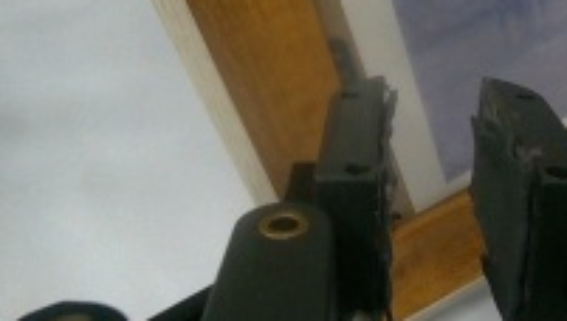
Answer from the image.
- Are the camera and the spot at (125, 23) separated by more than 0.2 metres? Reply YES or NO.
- YES
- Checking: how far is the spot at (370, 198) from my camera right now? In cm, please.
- The spot at (370, 198) sits about 7.5 centimetres away.
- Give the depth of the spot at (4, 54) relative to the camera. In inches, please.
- The spot at (4, 54) sits about 10.3 inches away.
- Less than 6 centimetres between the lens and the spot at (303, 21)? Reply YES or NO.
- NO
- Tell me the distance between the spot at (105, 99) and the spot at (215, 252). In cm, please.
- About 7.9 centimetres.
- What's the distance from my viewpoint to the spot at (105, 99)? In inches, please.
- About 9.4 inches.
